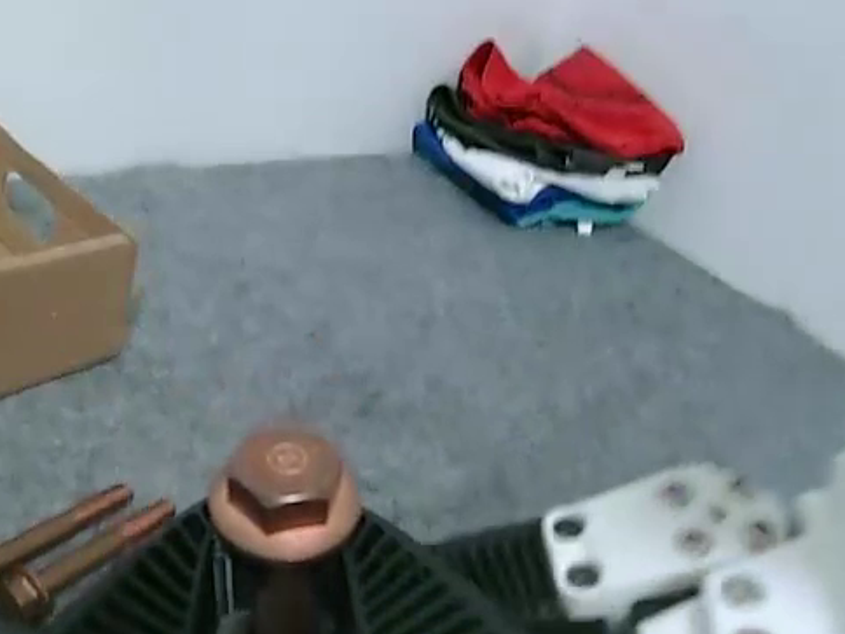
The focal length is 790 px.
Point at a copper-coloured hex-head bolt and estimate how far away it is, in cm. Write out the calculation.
Pixel: (285, 503)
Edge pixels: (232, 458), (346, 539)
Size in the image = √((346 − 232)² + (539 − 458)²) = 140 px
Real size ≈ 2.0 cm
Depth = focal length × real size ÷ size in the image = 790 × 2.0 ÷ 140 = 11.3 cm
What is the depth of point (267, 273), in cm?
48.8
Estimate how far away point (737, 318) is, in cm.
61.6
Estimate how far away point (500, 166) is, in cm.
63.0
